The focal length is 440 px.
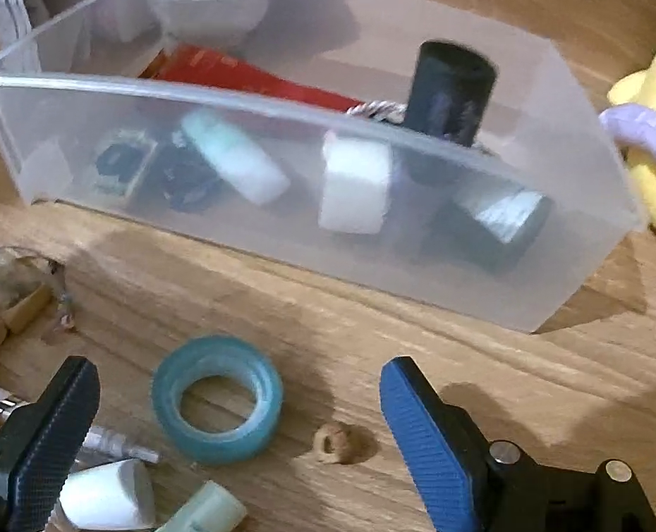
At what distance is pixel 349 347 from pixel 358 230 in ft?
0.142

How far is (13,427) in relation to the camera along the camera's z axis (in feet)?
0.217

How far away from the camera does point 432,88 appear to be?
0.122 meters

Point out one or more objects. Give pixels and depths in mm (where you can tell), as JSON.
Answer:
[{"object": "wooden table", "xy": [492, 349], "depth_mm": 168}, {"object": "teal tape roll", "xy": [216, 409], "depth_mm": 137}, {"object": "clear bin", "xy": [386, 249]}]

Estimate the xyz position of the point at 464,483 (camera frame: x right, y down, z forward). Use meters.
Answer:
(0.027, 0.040, 0.071)

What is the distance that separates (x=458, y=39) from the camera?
0.227 metres

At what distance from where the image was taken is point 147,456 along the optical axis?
115 mm

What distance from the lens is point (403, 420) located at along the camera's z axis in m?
0.103

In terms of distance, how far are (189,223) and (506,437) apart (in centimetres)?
15.2

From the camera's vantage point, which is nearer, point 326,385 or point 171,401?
point 171,401

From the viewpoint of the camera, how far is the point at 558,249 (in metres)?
0.134

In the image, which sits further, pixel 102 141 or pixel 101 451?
pixel 102 141

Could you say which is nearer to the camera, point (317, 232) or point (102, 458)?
point (102, 458)

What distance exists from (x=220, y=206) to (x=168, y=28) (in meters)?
0.184

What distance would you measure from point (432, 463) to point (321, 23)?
9.60 inches

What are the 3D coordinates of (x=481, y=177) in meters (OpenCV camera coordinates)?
(0.045, -0.025, 0.120)

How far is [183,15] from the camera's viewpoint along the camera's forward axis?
0.248 meters

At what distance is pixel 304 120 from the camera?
0.119m
